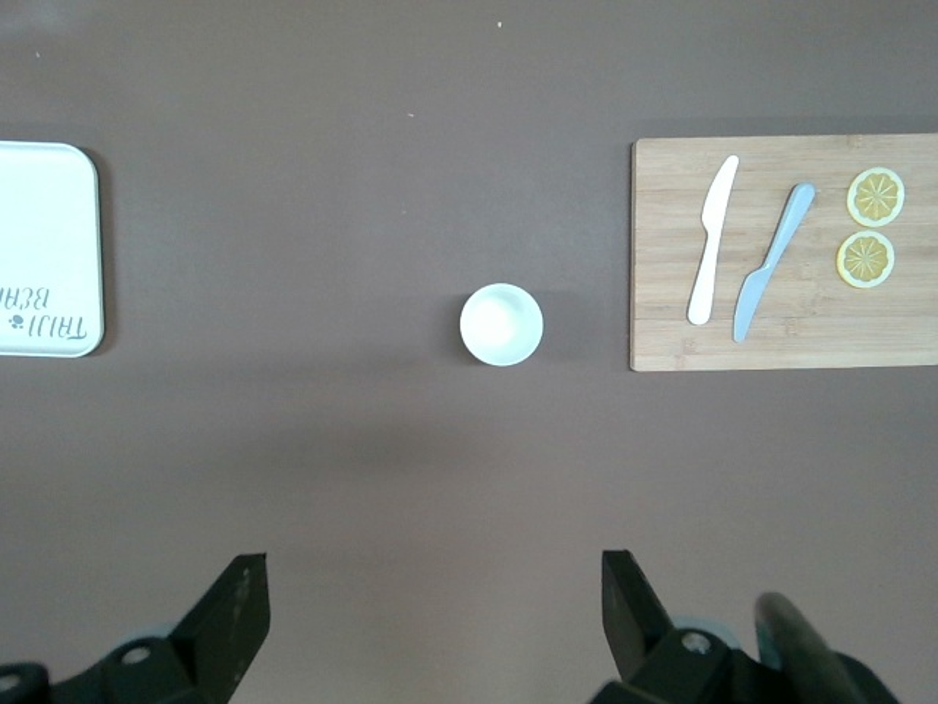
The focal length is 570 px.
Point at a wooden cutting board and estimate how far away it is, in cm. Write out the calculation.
Position in the image: (660, 250)
Opposite edges: (781, 137), (785, 369)
Apparent size = sqrt((785 - 781)^2 + (369 - 137)^2) = 232 px
Real size: about 23.9 cm
Depth = focal length * real size / apparent size = 570 * 23.9 / 232 = 58.7 cm
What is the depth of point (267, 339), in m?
0.609
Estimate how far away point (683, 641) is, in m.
0.104
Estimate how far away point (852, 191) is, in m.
0.581
